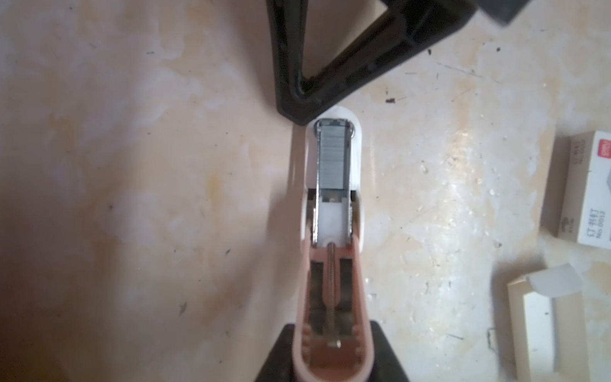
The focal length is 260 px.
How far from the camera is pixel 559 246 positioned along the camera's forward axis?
0.440 ft

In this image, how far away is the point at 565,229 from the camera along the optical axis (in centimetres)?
12.8

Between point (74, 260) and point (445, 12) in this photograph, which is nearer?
point (445, 12)

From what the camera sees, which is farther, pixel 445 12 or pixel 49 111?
pixel 49 111

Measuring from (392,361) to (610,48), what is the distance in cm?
19.8

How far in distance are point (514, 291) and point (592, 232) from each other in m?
0.047

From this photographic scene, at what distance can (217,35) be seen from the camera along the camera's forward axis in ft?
0.437

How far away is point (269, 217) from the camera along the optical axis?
0.136 m

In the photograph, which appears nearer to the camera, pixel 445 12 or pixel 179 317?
pixel 445 12

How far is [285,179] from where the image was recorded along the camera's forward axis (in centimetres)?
13.5

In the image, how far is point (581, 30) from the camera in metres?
0.130

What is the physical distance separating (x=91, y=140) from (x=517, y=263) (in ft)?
0.743

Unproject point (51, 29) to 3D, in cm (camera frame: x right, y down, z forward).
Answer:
(-11.8, -7.0, 13.5)

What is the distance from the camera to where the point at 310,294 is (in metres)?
0.094

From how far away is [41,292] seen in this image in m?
0.139

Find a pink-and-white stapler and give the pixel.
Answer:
(333, 265)

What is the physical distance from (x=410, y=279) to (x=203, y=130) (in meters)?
0.128

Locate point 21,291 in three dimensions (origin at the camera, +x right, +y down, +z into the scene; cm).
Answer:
(-13.4, 4.4, 13.9)
